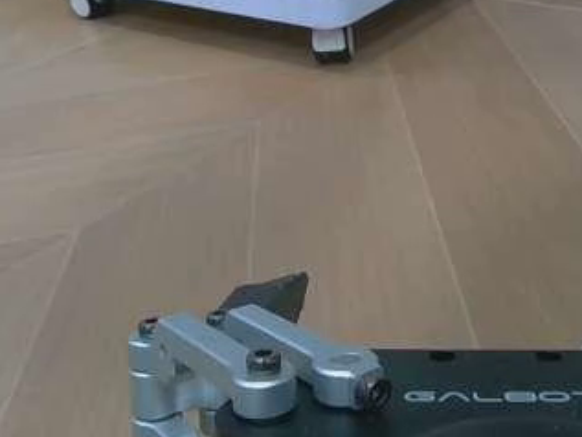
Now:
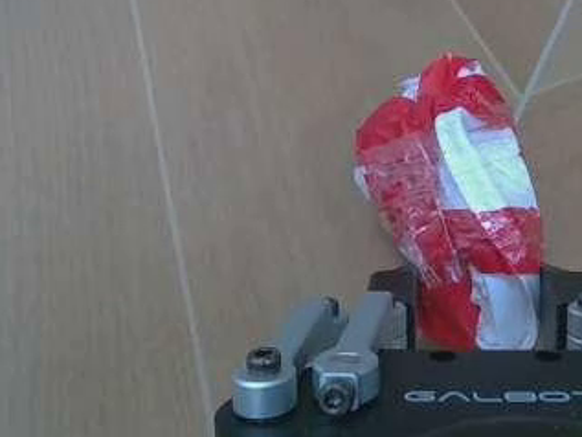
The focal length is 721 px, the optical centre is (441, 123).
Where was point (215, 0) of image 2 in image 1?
[305, 325]
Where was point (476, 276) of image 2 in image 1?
out of view
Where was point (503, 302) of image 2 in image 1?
out of view
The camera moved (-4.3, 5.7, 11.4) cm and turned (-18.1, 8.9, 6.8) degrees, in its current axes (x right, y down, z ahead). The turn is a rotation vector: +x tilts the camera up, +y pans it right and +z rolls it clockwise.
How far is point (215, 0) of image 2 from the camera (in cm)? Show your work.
In image 1: (305, 325)
Lens distortion: small
With the camera's turn undone = (305, 325) rotated by (18.1, -8.9, -6.8) degrees = (204, 117)
Disparity in y = 117 − 0 = 117 px
Pixels from centre = 117 − 123 = -6 px
Depth = (focal length × move down − pixels from centre × move ahead) / disparity = (721 × 5.7 − (-6) × 11.4) / 117 = (4109.7 − (-68.4)) / 117 = 4178.1 / 117 = 35.7 cm
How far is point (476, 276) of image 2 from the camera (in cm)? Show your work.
In image 1: out of view, so can't triangulate
Depth ≈ 18.9 cm
